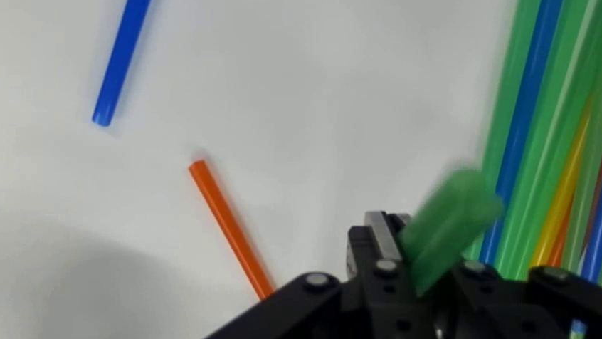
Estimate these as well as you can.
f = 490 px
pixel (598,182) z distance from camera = 22.7 cm.
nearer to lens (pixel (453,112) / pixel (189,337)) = Pixel (453,112).
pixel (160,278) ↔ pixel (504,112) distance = 18.5 cm.
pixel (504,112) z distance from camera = 21.2 cm.
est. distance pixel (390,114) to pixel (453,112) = 2.7 cm.
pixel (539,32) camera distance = 19.6 cm.
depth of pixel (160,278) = 25.2 cm.
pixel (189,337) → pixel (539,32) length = 23.0 cm.
